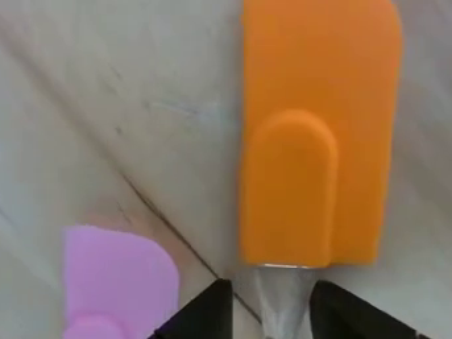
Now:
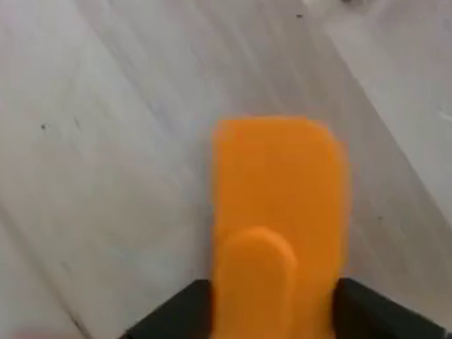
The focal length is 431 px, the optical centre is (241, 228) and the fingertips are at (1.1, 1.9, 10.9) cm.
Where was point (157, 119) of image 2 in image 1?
out of view
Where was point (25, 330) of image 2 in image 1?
[89, 208]
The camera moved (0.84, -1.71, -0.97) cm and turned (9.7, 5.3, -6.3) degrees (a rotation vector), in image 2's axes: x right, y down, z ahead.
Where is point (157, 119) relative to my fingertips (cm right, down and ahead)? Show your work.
Match in image 1: out of view, so can't triangulate
Estimated depth ≈ 9.2 cm
Right of the camera = (x − centre x) × depth / focal length = (157 − 241) × 9.2 / 431 = -1.8 cm
Down from the camera = (y − centre y) × depth / focal length = (119 − 228) × 9.2 / 431 = -2.3 cm
Offset = (right, down, depth) − fingertips = (-1.8, -2.3, 9.2) − (1.1, 1.9, 10.9) = (-2.9, -4.2, -1.7) cm
Between the fingers? no
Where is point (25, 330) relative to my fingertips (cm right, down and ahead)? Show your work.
Match in image 1: (89, 208)
Lens distortion: small
Without the rotation = (89, 208) rotated by (-9.7, -5.3, 6.3) degrees = (41, 262)
Disparity in y = 262 − 330 = -68 px
Pixels from centre = 262 − 228 = 34 px
Depth = (focal length × move down − pixels from centre × move ahead) / disparity = (431 × (-1.71) − 34 × (-0.97)) / (-68) = (-737.01 − (-32.98)) / (-68) = -704.03 / (-68) = 10.4 cm
Right of the camera = (x − centre x) × depth / focal length = (25 − 241) × 10.4 / 431 = -5.2 cm
Down from the camera = (y − centre y) × depth / focal length = (330 − 228) × 10.4 / 431 = 2.5 cm
Offset = (right, down, depth) − fingertips = (-5.2, 2.5, 10.4) − (1.1, 1.9, 10.9) = (-6.3, 0.6, -0.5) cm
Between the fingers? no
